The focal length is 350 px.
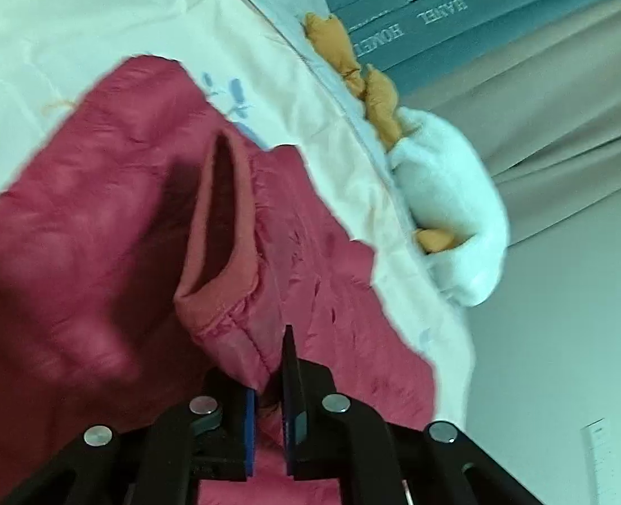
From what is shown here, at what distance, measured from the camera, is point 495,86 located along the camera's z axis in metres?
1.048

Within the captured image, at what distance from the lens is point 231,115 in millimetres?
349

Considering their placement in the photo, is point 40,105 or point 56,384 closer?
point 56,384

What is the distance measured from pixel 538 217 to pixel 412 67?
2.912ft

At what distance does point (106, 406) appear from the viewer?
0.364 feet

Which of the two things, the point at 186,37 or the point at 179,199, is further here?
the point at 186,37

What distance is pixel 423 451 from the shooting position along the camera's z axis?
6.9 centimetres

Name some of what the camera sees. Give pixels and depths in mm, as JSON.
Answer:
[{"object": "jacket", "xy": [49, 277], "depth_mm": 104}]

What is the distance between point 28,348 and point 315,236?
0.851 ft

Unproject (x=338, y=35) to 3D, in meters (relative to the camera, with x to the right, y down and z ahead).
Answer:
(0.080, -0.506, 0.696)

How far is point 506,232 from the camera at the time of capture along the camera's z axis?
0.740 meters

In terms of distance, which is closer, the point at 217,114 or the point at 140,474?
the point at 140,474

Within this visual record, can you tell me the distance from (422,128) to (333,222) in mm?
450

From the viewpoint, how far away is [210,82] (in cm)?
33.7

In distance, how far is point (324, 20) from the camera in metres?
0.674

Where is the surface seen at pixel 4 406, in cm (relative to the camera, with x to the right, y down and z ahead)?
(-10.4, 5.5, 7.6)

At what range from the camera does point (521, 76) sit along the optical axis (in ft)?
3.252

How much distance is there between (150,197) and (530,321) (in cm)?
140.5
